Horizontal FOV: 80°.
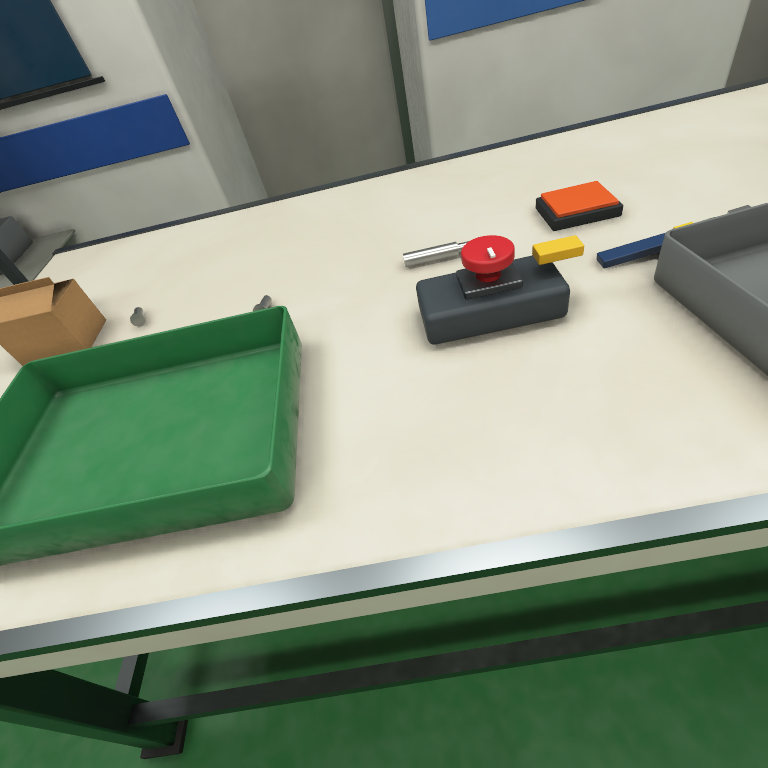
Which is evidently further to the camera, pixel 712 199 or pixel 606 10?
pixel 606 10

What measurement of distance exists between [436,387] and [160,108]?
1381 mm

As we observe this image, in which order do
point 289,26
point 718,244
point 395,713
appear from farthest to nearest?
point 289,26 → point 395,713 → point 718,244

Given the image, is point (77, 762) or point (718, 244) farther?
point (77, 762)

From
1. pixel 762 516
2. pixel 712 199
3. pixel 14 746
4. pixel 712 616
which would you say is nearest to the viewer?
pixel 762 516

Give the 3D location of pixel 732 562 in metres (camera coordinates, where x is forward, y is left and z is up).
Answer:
(1.146, -0.883, -0.452)

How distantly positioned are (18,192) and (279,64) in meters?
1.552

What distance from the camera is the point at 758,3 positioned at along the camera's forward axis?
2.438 m

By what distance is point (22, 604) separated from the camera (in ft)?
1.621

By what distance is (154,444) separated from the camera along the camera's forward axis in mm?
615

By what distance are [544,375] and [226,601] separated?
1.454 ft

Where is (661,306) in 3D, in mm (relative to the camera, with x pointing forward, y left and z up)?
(618, -379, 106)

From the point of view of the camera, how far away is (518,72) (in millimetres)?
1488

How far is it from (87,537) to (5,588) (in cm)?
11.6

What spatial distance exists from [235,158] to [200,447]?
63.62 inches

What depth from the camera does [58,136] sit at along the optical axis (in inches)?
55.49

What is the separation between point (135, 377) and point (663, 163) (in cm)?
104.8

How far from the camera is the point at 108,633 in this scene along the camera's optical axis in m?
0.449

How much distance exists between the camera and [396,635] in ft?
3.871

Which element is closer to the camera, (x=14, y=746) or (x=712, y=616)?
(x=712, y=616)

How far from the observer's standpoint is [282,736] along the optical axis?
107.8 cm

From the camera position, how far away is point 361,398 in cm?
60.8

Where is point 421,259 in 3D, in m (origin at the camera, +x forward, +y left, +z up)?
(0.791, -0.066, 0.218)
